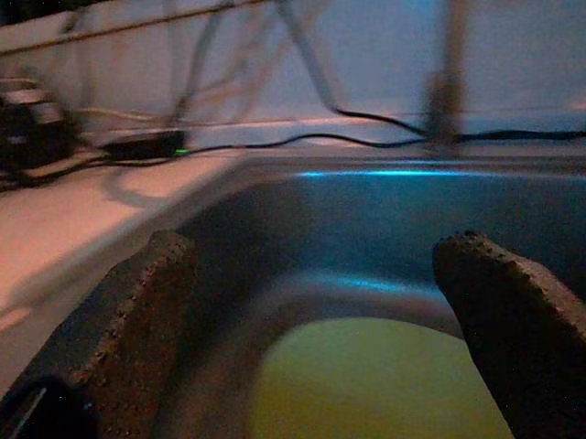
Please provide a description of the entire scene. Two dark, textured gripper fingers extend over a dark, basin-like container with bluish highlights along its edges and a yellow-green rounded area at the bottom. Behind it, several dark cables run along a pale surface and in front of a light wall. The image is dim and somewhat blurred, and a small green light is visible near a dark object on the left.
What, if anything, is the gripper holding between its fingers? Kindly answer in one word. Nothing
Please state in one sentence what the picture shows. The picture shows an open gripper positioned over a dark basin with a yellow-green area at its bottom, with cables lying behind it.
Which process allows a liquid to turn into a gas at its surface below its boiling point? The process is called evaporation.
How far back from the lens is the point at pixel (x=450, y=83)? Looks like 36.0 centimetres.
